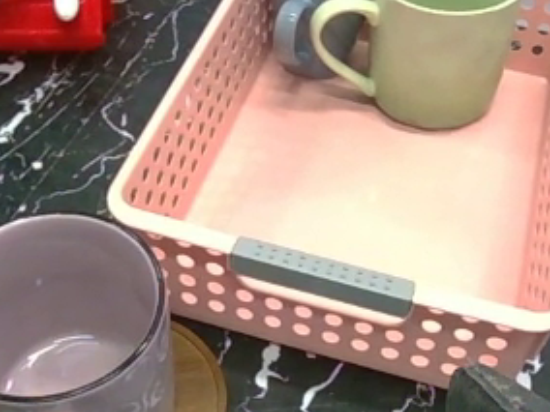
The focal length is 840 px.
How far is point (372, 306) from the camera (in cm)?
35.9
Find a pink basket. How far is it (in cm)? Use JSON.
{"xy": [366, 240], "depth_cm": 47.8}
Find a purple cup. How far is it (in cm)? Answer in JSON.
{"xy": [53, 302], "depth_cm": 36.8}
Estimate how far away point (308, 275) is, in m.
0.36
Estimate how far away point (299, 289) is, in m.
0.37
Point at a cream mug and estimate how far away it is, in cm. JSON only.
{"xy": [440, 95], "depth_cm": 50.9}
